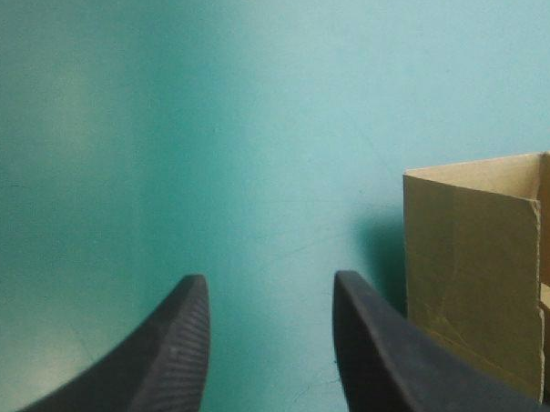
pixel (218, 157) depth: 40.2 centimeters
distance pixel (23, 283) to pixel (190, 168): 16.3 centimeters
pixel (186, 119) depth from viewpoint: 41.0 centimeters
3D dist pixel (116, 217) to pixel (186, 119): 10.8 centimeters
